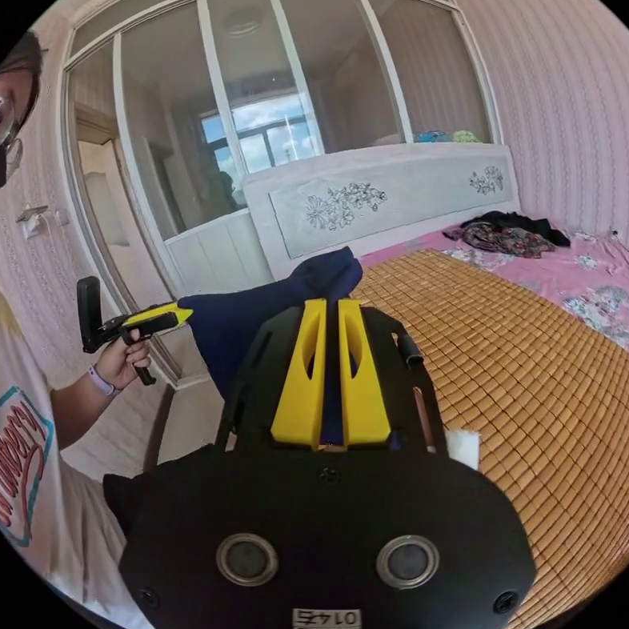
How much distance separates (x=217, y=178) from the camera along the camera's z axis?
2.944 feet

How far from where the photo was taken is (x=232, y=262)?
1.091m

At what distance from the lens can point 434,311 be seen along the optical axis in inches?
23.50

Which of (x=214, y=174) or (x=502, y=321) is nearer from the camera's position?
(x=502, y=321)

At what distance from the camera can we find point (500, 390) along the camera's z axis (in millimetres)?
341

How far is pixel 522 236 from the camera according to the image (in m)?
0.682

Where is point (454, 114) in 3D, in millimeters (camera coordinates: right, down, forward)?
(898, -1306, 914)

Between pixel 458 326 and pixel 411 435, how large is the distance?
0.580 meters

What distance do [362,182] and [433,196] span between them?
41.5 centimetres

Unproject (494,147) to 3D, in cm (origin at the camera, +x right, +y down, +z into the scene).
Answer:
(117.2, -108.5, 90.1)

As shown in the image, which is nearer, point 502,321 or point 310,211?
point 502,321

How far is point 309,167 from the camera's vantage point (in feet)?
2.713

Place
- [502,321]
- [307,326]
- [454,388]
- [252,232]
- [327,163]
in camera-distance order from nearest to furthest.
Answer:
[307,326] → [454,388] → [502,321] → [327,163] → [252,232]

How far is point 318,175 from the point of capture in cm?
84.7

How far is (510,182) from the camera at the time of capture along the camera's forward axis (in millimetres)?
992

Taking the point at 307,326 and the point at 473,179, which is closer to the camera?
the point at 307,326

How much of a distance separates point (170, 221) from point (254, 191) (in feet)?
1.632

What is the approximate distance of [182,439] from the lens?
3.772 feet

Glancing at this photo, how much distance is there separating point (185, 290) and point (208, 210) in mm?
442

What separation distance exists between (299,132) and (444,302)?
0.966m

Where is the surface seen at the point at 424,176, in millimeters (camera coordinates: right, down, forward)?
(553, -699, 918)

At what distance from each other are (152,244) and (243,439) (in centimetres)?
136.3

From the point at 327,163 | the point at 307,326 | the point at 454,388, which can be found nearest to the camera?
the point at 307,326
